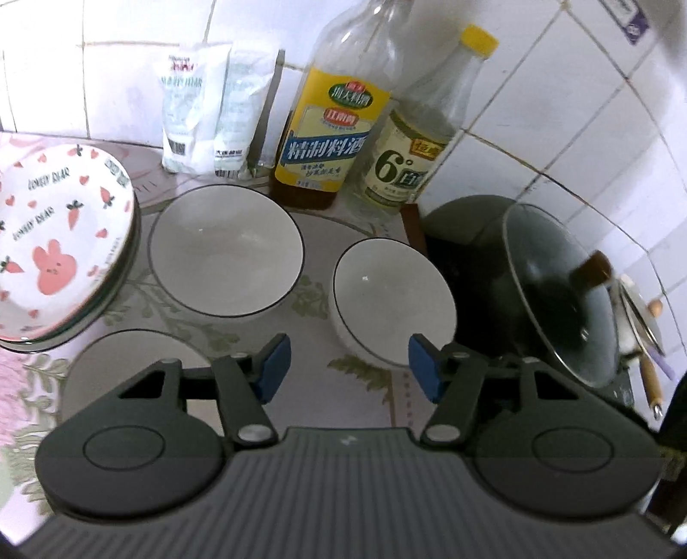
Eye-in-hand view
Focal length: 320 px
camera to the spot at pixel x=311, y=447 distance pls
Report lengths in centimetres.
5.7 centimetres.

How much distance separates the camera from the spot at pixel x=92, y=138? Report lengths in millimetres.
Looks like 266 millimetres.

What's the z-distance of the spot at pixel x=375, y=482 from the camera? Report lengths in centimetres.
Looks like 4.8 centimetres.

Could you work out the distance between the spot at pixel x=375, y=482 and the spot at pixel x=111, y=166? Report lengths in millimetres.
Best guess: 307 millimetres.

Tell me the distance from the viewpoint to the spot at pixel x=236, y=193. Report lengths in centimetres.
Around 25.0 centimetres.

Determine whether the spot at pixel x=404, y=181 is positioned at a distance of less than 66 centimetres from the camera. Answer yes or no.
yes

